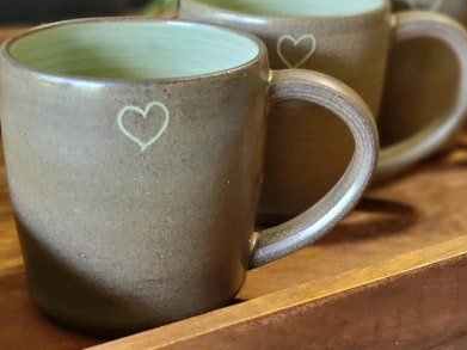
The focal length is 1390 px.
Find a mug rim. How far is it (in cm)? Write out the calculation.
Pixel: (280, 17)
Endpoints: (179, 0), (389, 2)
Apparent span = √((389 − 179)² + (2 − 0)²) = 210 px
Actual span ≈ 8.2 cm
Depth = focal length × actual span ÷ apparent span = 1390 × 8.2 ÷ 210 = 54.3 cm
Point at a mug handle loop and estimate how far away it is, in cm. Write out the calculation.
Pixel: (346, 182)
Endpoints: (301, 246), (339, 81)
Apparent span = √((339 − 301)² + (246 − 81)²) = 169 px
Actual span ≈ 6.0 cm
Depth = focal length × actual span ÷ apparent span = 1390 × 6.0 ÷ 169 = 49.3 cm
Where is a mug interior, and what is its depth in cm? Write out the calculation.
Pixel: (130, 48)
Endpoints: (6, 48), (259, 50)
Apparent span = √((259 − 6)² + (50 − 48)²) = 253 px
Actual span ≈ 9.1 cm
Depth = focal length × actual span ÷ apparent span = 1390 × 9.1 ÷ 253 = 50.0 cm
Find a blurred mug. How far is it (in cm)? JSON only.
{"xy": [339, 54], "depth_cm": 53.9}
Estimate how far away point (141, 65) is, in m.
0.507
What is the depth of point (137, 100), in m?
0.444
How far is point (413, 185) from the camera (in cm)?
60.7
